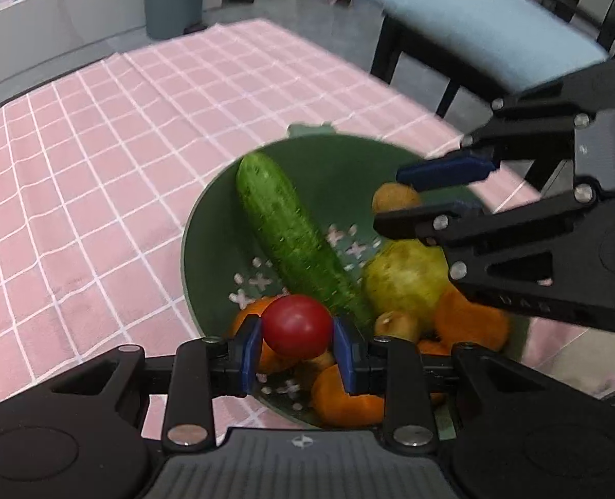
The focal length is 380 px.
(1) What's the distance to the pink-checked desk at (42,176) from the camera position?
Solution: 29.6 cm or so.
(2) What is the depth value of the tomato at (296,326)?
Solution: About 15.6 cm.
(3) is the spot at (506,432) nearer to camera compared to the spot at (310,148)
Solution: yes
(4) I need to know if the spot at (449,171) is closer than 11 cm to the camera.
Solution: no
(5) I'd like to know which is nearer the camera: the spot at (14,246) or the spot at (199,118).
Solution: the spot at (14,246)
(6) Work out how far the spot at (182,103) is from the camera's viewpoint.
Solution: The depth is 38.4 cm.
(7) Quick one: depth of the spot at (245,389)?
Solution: Depth: 11.0 cm.
